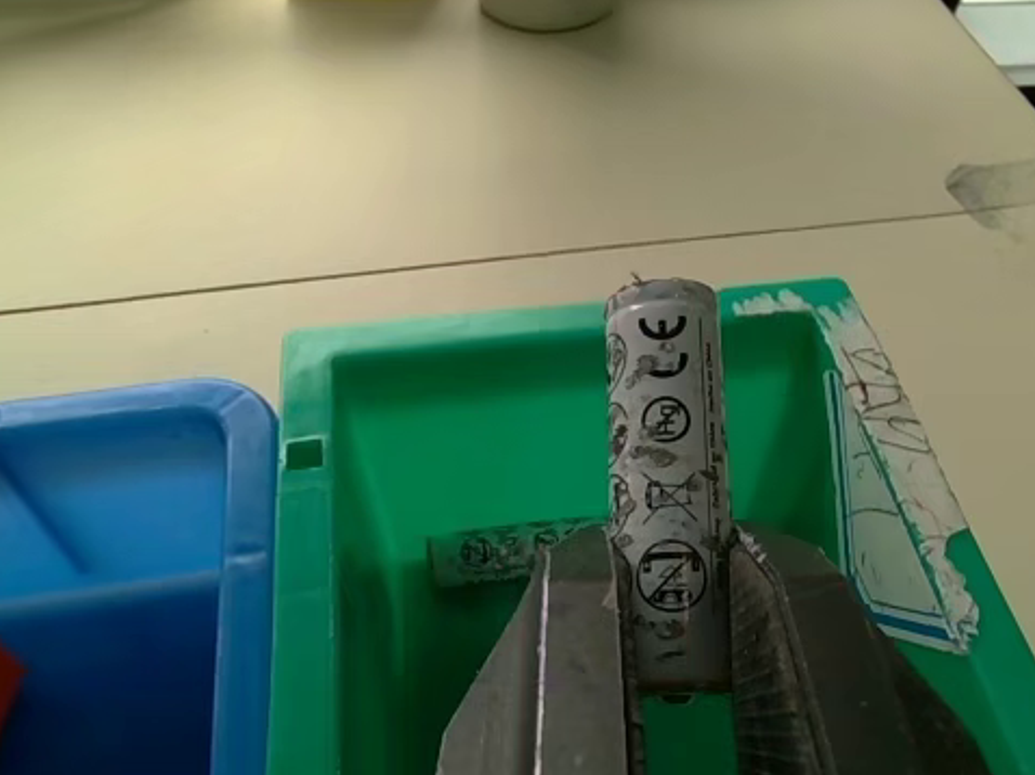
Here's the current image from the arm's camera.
Q1. Looking at the battery, would the green bin located at (351, 698) have to come closer to the camera or go farther from it to end up there?
A1. Closer.

Q2. To drag the battery across to the green bin located at (351, 698), does it go up or down in the image?
A2. Down.

Q3. With the battery as the goal, is the required motion of the green bin located at (351, 698) to the left or to the right in the image?
A3. Right.

